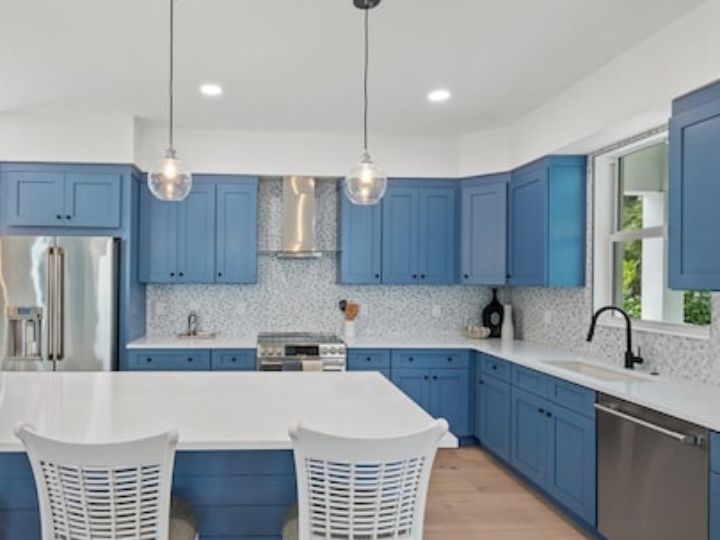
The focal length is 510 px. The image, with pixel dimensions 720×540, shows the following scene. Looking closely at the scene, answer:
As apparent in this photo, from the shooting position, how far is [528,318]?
4740 mm

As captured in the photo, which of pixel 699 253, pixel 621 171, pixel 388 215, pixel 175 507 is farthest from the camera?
pixel 388 215

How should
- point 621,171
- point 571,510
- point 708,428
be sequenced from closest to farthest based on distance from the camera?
point 708,428
point 571,510
point 621,171

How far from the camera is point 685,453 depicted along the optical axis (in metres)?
2.31

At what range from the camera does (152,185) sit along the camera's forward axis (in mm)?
2469

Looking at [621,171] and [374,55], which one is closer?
[374,55]

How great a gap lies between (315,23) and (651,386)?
2550 mm

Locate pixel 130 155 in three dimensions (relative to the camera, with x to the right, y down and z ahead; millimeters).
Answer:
(-1840, -916, 3849)

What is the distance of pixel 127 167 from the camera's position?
384 cm

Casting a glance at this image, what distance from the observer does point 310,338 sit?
4.31 meters

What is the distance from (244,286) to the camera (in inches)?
183

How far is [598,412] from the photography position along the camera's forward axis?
2.86 metres

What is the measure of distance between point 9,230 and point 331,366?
276 cm

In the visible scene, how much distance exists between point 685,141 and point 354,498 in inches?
92.9

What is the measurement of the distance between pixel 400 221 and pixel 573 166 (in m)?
1.41

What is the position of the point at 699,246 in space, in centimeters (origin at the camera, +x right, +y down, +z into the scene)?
(156, -11, 264)

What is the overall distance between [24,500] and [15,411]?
1.10 feet

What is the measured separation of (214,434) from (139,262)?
2.92m

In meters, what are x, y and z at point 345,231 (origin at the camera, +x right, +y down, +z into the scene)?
(-0.16, -0.34, 4.61)

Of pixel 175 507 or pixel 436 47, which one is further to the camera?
pixel 436 47

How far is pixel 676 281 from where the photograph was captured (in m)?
2.78

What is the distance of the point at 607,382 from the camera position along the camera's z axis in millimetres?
2863

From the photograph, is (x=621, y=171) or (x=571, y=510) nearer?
(x=571, y=510)
